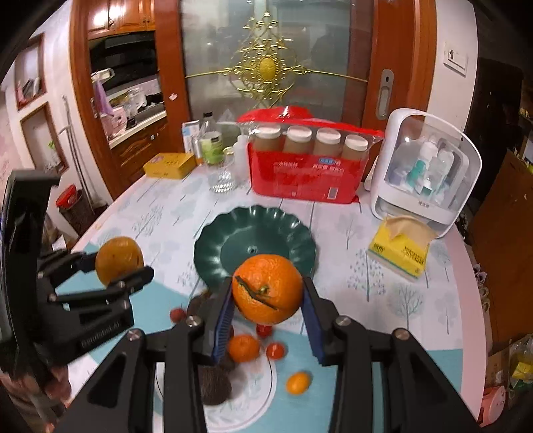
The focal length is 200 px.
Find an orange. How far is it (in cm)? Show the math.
Location: (267, 286)
Edge pixels: (232, 289), (302, 289)
Span in pixels = 302 - 232 = 70 px
True span: about 3.7 cm
Distance = focal length * true span / span in pixels = 200 * 3.7 / 70 = 10.6 cm
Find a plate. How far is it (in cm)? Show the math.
Location: (237, 235)
Edge pixels: (194, 253), (311, 236)
Span in pixels = sqrt((311 - 194)^2 + (253 - 236)^2) = 118 px
True span: about 24.1 cm
Distance = focal length * true span / span in pixels = 200 * 24.1 / 118 = 40.8 cm
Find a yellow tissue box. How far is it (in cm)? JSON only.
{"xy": [169, 166], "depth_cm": 59.5}
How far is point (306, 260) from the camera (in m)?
0.377
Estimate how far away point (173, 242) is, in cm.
43.2
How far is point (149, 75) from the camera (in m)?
1.457
